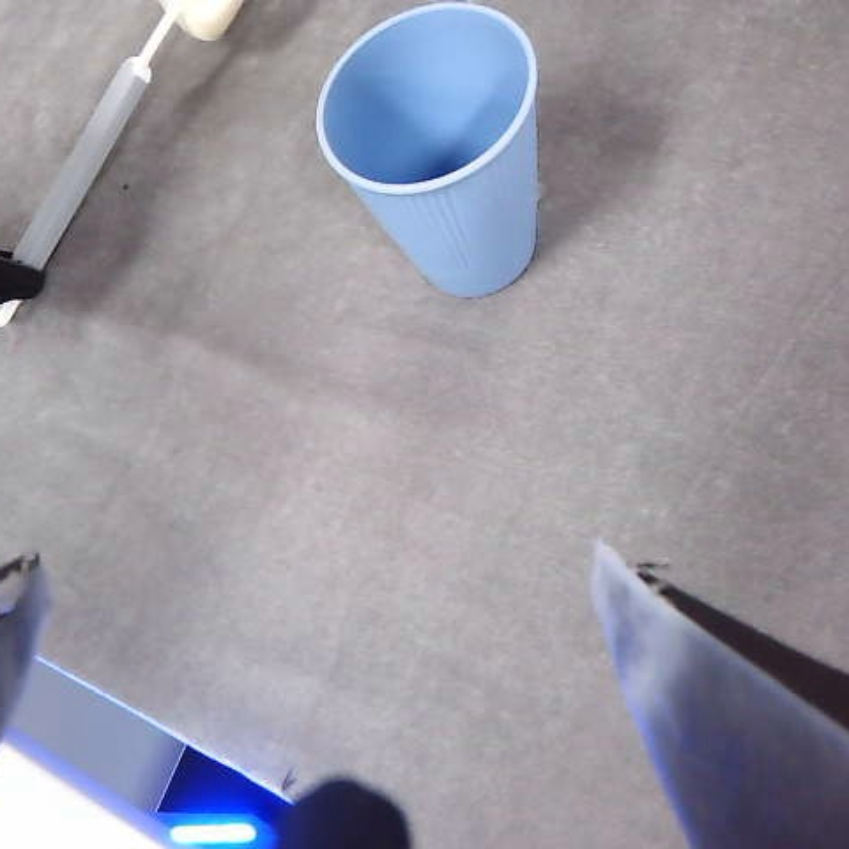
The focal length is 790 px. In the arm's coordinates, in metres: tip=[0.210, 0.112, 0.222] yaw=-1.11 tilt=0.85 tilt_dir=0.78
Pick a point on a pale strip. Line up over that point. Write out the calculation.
Pale strip: at (85, 163)
Going straight down, the gripper lands at: (499, 698)
Gap right in the picture ≈ -0.227 m
Gap up in the picture ≈ 0.317 m
Picture right, in the arm's axes = (cos(yaw), sin(yaw)) = (cos(-1.11), sin(-1.11)) = (0.445, -0.896)
Picture up, in the arm's axes = (-sin(yaw), cos(yaw)) = (0.896, 0.445)
Move = gap right × picture right + gap up × picture up = -0.227 × (0.445, -0.896) + 0.317 × (0.896, 0.445) = (0.183, 0.344) m
Target = tip + move = (0.210, 0.112) + (0.183, 0.344) = (0.393, 0.456) m
Distance to move = √(0.183² + 0.344²) = 0.390 m
Lined up already (within 0.02 m)? 0.390 ≥ 0.02, so no
